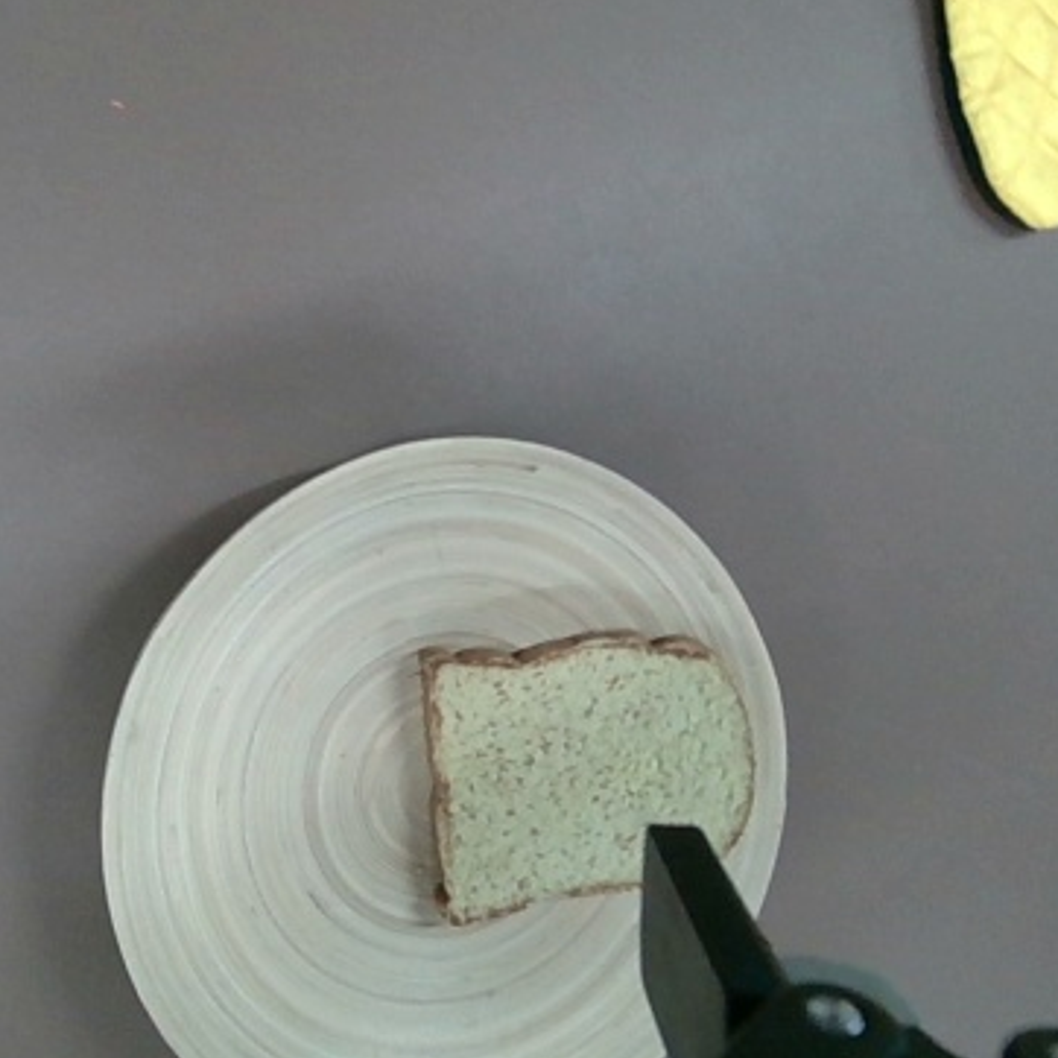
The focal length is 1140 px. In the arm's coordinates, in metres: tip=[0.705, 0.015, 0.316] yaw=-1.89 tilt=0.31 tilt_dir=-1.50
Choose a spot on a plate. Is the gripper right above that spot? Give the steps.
Plate: pixel (287, 746)
Spot straight below the gripper: (148, 653)
Error right in the image: about 0.059 m
Error up in the image: about -0.045 m
Image right, in the arm's axes = (cos(yaw), sin(yaw)) = (cos(-1.89), sin(-1.89)) = (-0.314, -0.949)
Image up, in the arm's axes = (-sin(yaw), cos(yaw)) = (0.949, -0.314)
Move = error right * image right + error up * image up = 0.059 * (-0.314, -0.949) + (-0.045) * (0.949, -0.314) = (-0.061, -0.042) m
Goal = tip + move = (0.705, 0.015) + (-0.061, -0.042) = (0.644, -0.027) m
Length of the move = sqrt((-0.061)^2 + (-0.042)^2) = 0.074 m
Lined up (within 0.02 m)? 0.074 >= 0.02, so no
